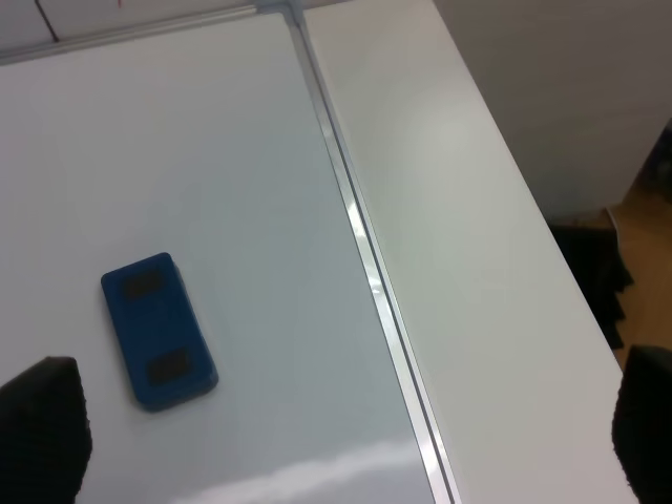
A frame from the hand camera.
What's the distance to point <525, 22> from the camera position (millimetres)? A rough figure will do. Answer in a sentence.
The camera depth at point <525, 22> is 848 mm.

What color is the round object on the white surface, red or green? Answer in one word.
Blue; it's rectangular

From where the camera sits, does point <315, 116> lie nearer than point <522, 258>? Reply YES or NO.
NO

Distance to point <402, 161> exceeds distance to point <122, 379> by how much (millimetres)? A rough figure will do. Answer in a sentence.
The depth offset of point <402, 161> relative to point <122, 379> is 104 mm.

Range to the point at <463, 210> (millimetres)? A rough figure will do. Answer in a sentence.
In camera coordinates, the point at <463, 210> has a depth of 545 mm.

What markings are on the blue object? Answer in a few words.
two dark rectangular patches

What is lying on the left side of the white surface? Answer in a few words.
a rectangular block with rounded corners

